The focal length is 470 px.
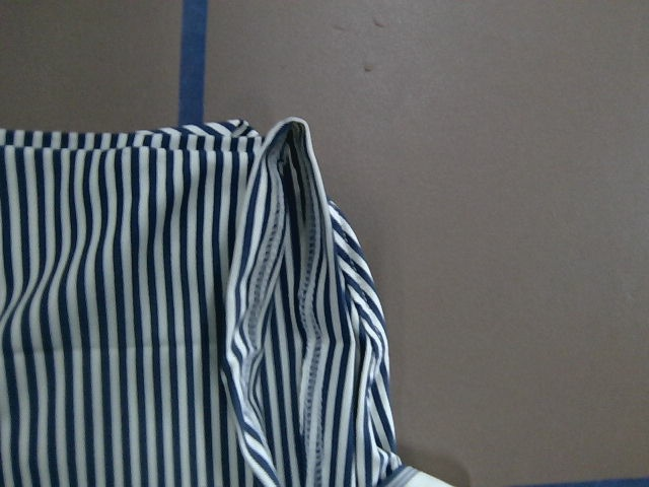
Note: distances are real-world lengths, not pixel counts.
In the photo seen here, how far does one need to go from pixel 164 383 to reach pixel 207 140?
95mm

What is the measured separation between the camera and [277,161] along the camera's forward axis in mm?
188

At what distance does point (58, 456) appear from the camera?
6.79 inches

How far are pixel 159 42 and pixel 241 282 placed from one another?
0.334 ft

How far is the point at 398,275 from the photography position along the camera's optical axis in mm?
203

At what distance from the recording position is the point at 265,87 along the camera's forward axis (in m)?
0.195

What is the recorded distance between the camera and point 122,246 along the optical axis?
0.586 ft

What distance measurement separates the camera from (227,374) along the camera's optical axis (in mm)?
177

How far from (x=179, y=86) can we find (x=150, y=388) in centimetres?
11.9

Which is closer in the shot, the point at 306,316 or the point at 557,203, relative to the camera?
the point at 306,316

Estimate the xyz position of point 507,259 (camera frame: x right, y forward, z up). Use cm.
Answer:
(8.3, 21.4, -0.8)

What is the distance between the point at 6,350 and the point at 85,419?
38mm

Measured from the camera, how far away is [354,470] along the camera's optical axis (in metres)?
0.181

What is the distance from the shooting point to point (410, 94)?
0.208 metres

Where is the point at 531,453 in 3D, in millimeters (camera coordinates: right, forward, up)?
(93, 212, -96)

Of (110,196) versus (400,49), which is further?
(400,49)

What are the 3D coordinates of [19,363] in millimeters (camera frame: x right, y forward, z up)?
(-112, 171, -45)

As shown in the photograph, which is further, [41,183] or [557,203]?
[557,203]

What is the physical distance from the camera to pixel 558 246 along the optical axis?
21.9 centimetres

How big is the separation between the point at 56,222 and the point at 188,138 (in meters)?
0.059

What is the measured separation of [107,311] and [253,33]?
0.126 metres
